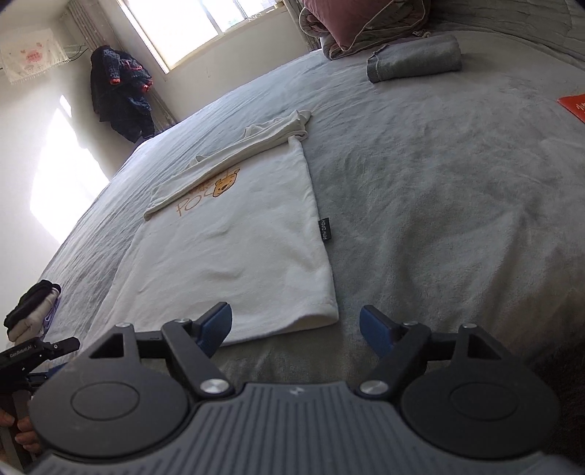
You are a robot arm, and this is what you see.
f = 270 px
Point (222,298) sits 0.233 m from the camera.
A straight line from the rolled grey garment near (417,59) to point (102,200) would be 1.405 m long.
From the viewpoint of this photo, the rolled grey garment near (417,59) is 0.379 m away.
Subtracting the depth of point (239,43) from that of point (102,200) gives -0.934 m.
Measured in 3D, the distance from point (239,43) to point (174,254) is 2.594 m.
